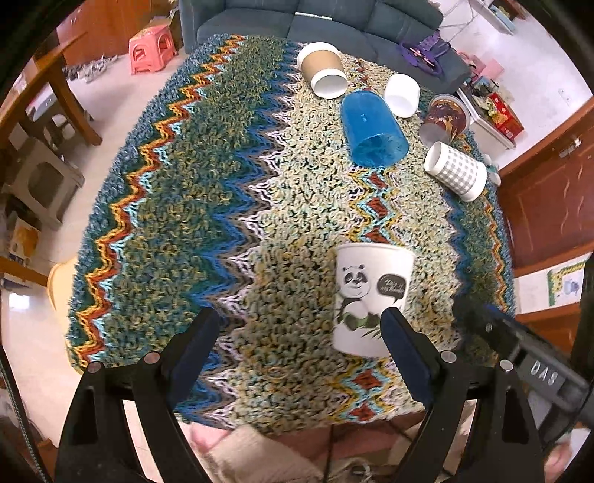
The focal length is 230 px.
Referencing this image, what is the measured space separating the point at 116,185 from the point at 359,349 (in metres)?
0.285

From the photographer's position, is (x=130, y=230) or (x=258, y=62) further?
(x=258, y=62)

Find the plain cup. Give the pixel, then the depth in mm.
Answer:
[401,94], 271 mm

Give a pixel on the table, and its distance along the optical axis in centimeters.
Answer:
(208, 222), 19.9 centimeters

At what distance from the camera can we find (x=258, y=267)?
19.7cm

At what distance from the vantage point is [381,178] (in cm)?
25.6

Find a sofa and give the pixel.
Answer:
[334,22]

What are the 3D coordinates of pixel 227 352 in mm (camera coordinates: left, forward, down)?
(59, 172, 87)

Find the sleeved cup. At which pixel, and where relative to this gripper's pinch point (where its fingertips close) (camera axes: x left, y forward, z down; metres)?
(323, 68), offset (-0.034, 0.106, -0.276)

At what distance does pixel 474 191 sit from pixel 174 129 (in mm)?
403

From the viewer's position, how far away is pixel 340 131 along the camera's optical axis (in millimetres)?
268

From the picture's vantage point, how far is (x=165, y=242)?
18.2 centimetres

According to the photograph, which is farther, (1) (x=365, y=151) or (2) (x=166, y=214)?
(1) (x=365, y=151)

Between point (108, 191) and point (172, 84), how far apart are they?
19.4 cm

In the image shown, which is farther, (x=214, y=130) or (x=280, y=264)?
(x=214, y=130)

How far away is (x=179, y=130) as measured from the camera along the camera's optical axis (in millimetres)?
220

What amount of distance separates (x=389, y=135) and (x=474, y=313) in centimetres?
18.7

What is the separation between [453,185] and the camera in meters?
0.260

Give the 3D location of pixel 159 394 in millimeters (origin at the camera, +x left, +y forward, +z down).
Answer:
(45, 52, 47)

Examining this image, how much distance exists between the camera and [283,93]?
27.2 cm

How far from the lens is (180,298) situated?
175mm

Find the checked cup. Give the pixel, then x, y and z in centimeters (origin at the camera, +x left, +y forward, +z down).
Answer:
[456, 171], at (-21.4, 24.1, -10.4)

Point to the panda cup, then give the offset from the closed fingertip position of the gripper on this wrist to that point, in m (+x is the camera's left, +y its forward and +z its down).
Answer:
[373, 297], offset (-0.054, 0.023, 0.000)
